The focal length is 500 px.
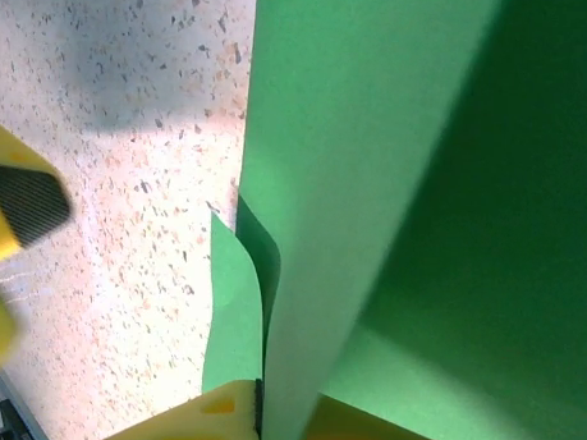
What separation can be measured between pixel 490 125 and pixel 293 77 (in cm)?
4.2

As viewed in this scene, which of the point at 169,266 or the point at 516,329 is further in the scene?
the point at 169,266

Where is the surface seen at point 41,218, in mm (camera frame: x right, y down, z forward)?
(-70, -1, 134)

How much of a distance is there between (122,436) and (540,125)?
0.074m

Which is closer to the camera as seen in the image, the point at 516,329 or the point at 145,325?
the point at 516,329

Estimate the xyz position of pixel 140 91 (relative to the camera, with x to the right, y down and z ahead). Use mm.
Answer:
(-49, -41, 155)

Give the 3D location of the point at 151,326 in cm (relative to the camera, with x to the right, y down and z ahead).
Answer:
(-5.5, 4.2, 19.2)

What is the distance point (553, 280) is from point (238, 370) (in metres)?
0.095

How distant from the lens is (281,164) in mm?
113

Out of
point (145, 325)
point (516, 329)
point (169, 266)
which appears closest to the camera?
point (516, 329)

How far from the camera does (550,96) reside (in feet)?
0.238

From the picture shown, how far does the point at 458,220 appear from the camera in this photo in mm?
86

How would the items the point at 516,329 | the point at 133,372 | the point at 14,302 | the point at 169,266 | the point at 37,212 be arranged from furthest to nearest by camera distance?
the point at 14,302 → the point at 133,372 → the point at 169,266 → the point at 37,212 → the point at 516,329

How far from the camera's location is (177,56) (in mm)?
136

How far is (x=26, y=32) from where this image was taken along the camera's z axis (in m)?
0.219

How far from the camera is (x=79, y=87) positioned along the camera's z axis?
18.9cm

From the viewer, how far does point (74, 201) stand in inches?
8.74

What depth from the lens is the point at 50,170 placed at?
12.8 centimetres

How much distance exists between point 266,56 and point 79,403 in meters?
0.274

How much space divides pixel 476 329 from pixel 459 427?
22 mm

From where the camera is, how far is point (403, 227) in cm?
9.3

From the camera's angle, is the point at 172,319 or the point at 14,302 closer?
the point at 172,319

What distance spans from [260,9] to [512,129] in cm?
6.0
